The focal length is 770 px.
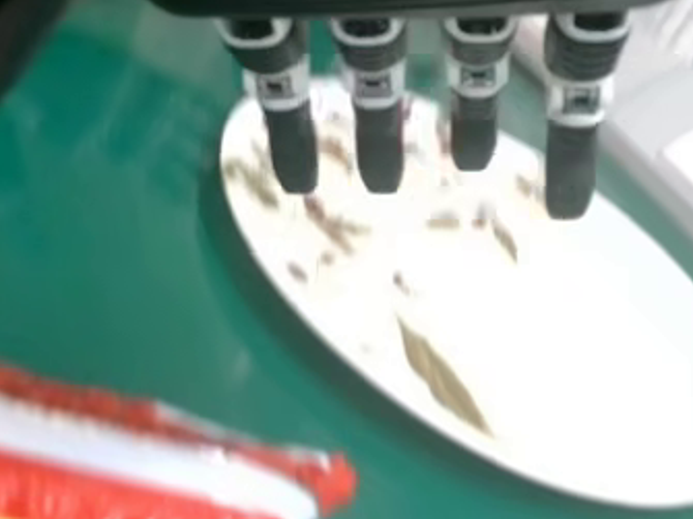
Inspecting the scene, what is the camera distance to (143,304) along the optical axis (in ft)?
0.83

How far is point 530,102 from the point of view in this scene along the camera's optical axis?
2.050ft

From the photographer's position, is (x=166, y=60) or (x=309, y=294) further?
(x=166, y=60)

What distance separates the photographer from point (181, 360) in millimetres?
240

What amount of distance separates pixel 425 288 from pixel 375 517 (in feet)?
0.42

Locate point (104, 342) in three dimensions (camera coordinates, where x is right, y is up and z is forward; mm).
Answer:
(-74, -26, 231)

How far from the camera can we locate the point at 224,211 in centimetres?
31.3

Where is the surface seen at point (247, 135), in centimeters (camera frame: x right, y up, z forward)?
(-4.5, 5.5, 34.3)

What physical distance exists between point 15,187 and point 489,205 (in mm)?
249

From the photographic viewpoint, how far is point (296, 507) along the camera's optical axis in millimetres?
157

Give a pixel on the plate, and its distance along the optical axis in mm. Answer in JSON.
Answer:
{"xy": [613, 367], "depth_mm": 354}

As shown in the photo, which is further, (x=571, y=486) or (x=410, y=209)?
(x=410, y=209)

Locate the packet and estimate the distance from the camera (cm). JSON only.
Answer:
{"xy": [15, 499], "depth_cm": 13.3}

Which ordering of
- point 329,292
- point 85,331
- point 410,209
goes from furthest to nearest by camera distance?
point 410,209
point 329,292
point 85,331

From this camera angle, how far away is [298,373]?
0.849 ft

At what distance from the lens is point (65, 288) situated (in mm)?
242

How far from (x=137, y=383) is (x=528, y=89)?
51.5 cm

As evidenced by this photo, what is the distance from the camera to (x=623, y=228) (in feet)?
1.49

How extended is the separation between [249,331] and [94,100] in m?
0.15
